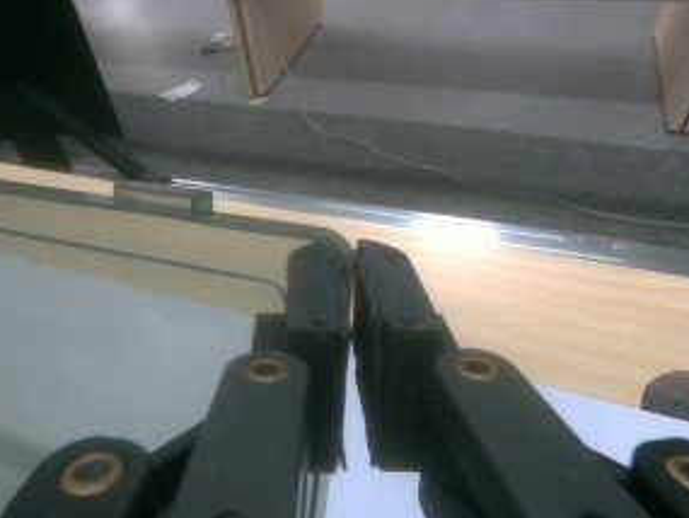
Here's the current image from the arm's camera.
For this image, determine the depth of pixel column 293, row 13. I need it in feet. 5.9 feet
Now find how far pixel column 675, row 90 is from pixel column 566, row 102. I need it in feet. 0.9 feet
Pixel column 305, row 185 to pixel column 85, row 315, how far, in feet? 4.1 feet
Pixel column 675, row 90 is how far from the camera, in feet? 4.7 feet
